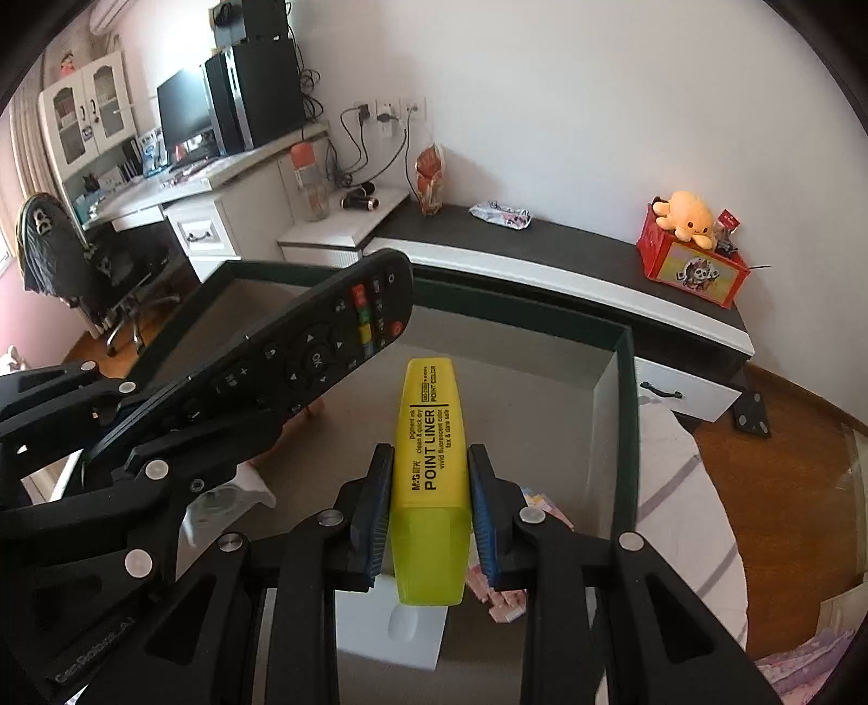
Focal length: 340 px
Out of the pink patterned packet and the red toy crate, which is closer in? Answer in a sentence.
Looking at the pink patterned packet and the red toy crate, the camera sits closer to the pink patterned packet.

What does the yellow highlighter measure across? A rough figure will do. Answer in a sentence.
To grasp the yellow highlighter, the gripper must open about 23 mm.

I want to know how far the low black-topped cabinet is from the camera. A rough figure will do. Answer in a sentence.
From the lens, the low black-topped cabinet is about 828 mm away.

What is the distance between the remote located at [304, 358] and the low black-topped cabinet located at [570, 255], measured point to point? A rough figure will do. Answer in a sentence.
Between the remote and the low black-topped cabinet, the distance is 899 mm.

